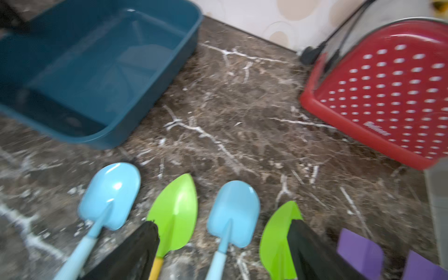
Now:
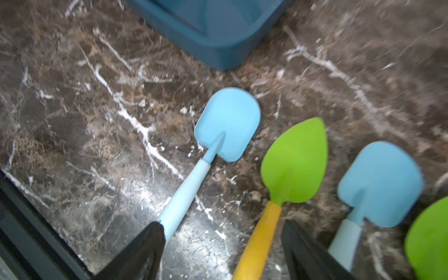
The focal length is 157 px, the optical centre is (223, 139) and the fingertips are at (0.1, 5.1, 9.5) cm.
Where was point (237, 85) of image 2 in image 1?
[125, 158]
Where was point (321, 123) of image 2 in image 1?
[189, 177]
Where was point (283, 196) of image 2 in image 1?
[164, 247]
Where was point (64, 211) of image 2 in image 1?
out of view
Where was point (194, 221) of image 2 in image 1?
out of view
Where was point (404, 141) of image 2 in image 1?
[253, 174]
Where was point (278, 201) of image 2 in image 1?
[158, 254]
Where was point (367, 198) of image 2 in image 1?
[229, 227]
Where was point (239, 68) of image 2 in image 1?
[126, 143]
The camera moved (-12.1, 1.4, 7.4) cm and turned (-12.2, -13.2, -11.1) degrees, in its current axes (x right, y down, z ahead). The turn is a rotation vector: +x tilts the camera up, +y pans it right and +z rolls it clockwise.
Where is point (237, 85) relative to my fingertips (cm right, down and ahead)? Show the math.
Same point in image 1: (125, 158)
Lens distortion: small
Corrected for the turn = (125, 158) rotated by (12.2, 13.2, 11.1) degrees = (170, 110)
Shift in x = 170 - 237 = -67 px
Pixels from centre = 170 - 223 = -53 px
Depth = (focal length * move right - pixels from centre * move ahead) / shift = (157 * (-12.1) - (-53) * 7.4) / (-67) = (-1899.7 - (-392.2)) / (-67) = -1507.5 / (-67) = 22.5 cm
Right of the camera: about 2.0 cm
Down from the camera: about -7.1 cm
From the fingertips = (right, down, depth) - fingertips = (2.0, -7.1, 22.5) - (0.1, 5.1, 9.5) = (1.9, -12.2, 13.0) cm
Would closing now pinch that exact spot? no
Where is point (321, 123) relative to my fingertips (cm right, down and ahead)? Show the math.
Same point in image 1: (189, 177)
Lens distortion: small
Corrected for the turn = (189, 177) rotated by (12.2, 13.2, 11.1) degrees = (223, 139)
Shift in x = 223 - 321 = -98 px
Pixels from centre = 223 - 223 = 0 px
Depth = (focal length * move right - pixels from centre * move ahead) / shift = (157 * (-12.1) - 0 * 7.4) / (-98) = (-1899.7 - 0) / (-98) = -1899.7 / (-98) = 19.4 cm
Right of the camera: about 12.1 cm
Down from the camera: about -1.8 cm
From the fingertips = (right, down, depth) - fingertips = (12.1, -1.8, 19.4) - (0.1, 5.1, 9.5) = (12.0, -6.9, 9.9) cm
Would closing now pinch that exact spot? no
